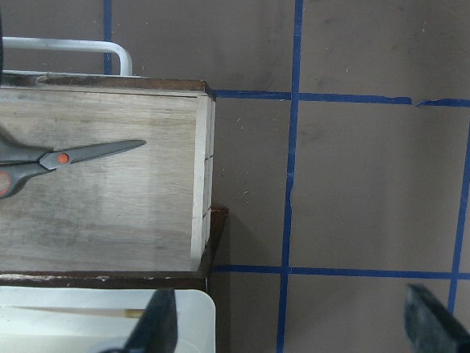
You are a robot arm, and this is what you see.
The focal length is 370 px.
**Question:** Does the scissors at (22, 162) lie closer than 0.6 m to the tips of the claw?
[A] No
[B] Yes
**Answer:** [B]

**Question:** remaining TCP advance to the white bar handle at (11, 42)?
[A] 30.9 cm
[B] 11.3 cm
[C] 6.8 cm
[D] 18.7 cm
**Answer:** [D]

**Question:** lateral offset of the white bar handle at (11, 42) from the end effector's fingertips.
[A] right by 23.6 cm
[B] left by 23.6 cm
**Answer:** [B]

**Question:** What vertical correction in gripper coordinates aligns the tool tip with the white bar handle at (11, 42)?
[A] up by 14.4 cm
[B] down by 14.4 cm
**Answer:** [A]

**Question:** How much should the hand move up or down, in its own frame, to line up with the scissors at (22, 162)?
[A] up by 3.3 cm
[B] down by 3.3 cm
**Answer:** [A]

